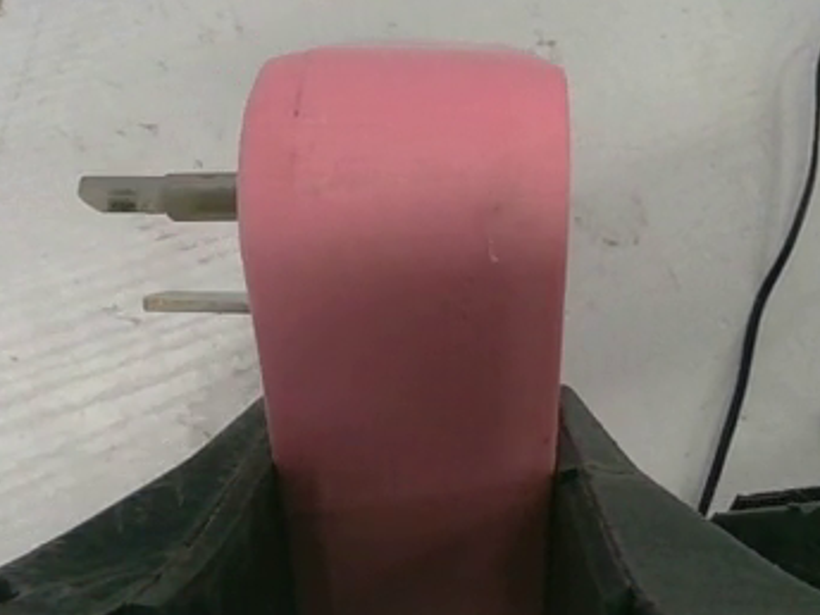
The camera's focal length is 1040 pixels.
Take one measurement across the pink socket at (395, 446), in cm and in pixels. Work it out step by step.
True span ≈ 2.9 cm
Endpoints: (272, 446), (554, 446)
Apparent span = 554 - 272 = 282 px
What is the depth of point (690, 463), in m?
0.309
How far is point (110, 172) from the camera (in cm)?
28.4
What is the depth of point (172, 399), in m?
0.280
